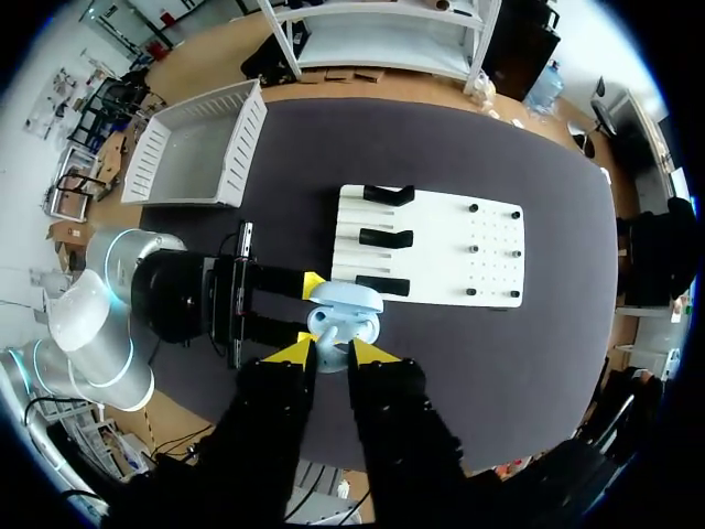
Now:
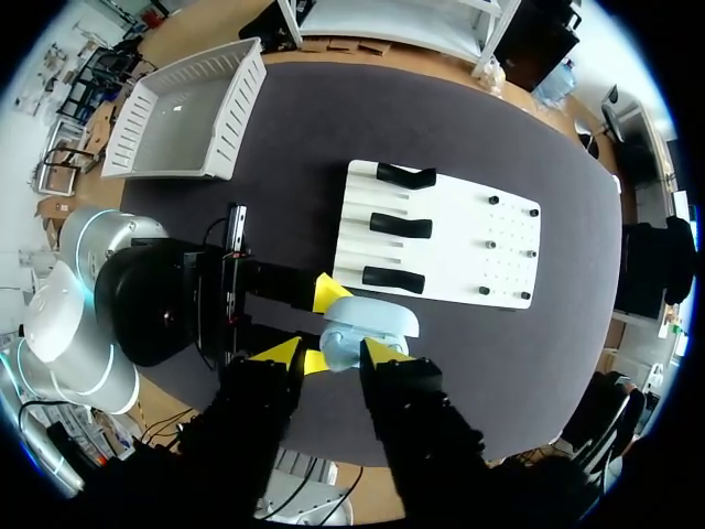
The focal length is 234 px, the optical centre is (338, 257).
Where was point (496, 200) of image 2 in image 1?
[475, 207]
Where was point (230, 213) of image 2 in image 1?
[240, 228]
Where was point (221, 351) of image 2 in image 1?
[231, 339]
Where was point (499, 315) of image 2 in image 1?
[489, 315]
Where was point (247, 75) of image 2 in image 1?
[250, 114]
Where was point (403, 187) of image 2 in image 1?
[388, 205]
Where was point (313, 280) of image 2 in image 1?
[302, 274]
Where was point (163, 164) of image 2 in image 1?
[179, 193]
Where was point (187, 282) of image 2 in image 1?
[206, 279]
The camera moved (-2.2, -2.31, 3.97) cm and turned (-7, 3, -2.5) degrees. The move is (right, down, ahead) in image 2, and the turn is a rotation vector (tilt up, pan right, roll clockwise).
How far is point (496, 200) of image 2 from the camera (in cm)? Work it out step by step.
In image 1: (475, 207)
Lens distortion: too large to triangulate
Estimated depth ≈ 25.0 cm
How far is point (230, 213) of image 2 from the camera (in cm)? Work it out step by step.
In image 1: (240, 228)
Lens distortion: too large to triangulate
Estimated depth ≈ 13.7 cm
